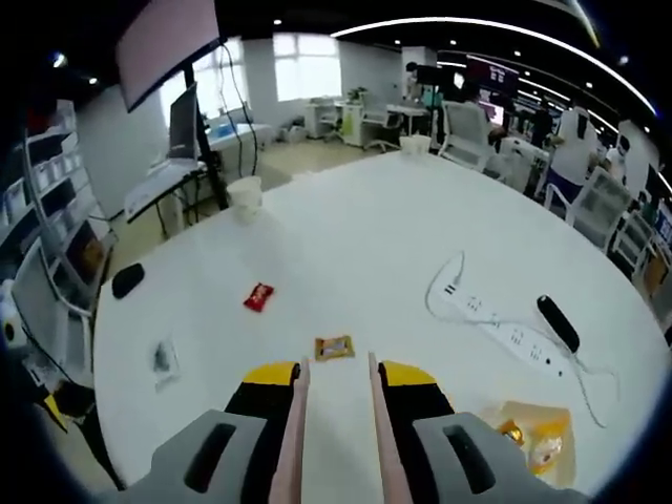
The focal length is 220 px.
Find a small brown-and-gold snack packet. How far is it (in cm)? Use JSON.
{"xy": [335, 348], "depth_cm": 23.6}
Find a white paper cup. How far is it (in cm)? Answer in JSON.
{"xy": [245, 196], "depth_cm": 39.7}
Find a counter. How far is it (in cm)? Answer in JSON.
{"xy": [347, 242], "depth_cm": 38.1}
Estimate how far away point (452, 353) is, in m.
0.223
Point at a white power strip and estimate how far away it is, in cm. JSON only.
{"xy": [502, 328], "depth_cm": 23.6}
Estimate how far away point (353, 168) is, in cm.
64.5
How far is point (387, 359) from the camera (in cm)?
22.7
